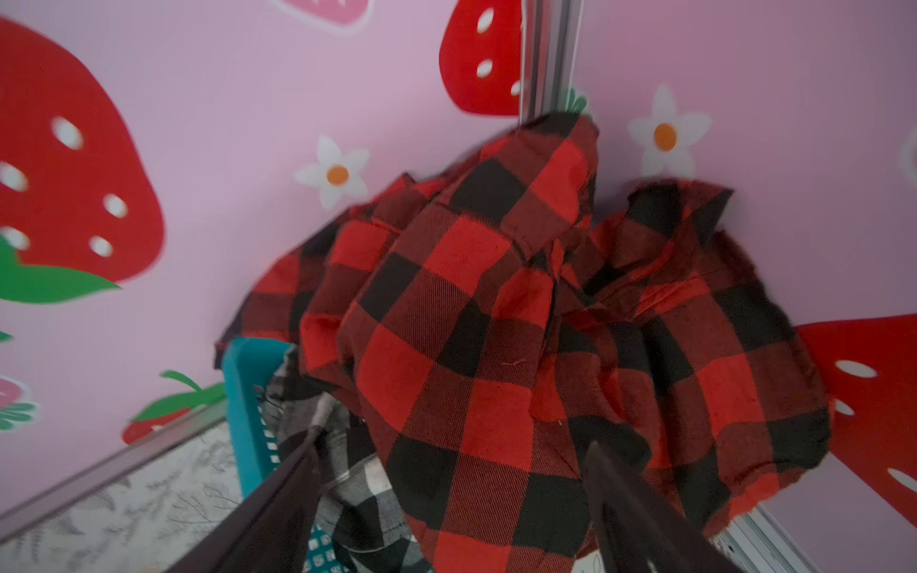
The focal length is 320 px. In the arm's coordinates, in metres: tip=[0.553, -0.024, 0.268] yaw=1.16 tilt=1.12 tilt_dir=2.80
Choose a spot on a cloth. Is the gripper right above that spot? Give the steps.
Cloth: at (511, 337)
Spot straight below the gripper: (475, 496)
Error right in the picture ~ 0.029 m
Error up in the picture ~ 0.077 m
Picture right, in the arm's axes = (cos(yaw), sin(yaw)) = (cos(1.16), sin(1.16)) = (0.399, 0.917)
Picture up, in the arm's axes = (-sin(yaw), cos(yaw)) = (-0.917, 0.399)
Move = error right * picture right + error up * picture up = 0.029 * (0.399, 0.917) + 0.077 * (-0.917, 0.399) = (-0.059, 0.057) m
Target = tip + move = (0.553, -0.024) + (-0.059, 0.057) = (0.494, 0.033) m
Distance to move = sqrt((-0.059)**2 + 0.057**2) = 0.082 m
Lined up (within 0.02 m)? 0.082 >= 0.02, so no
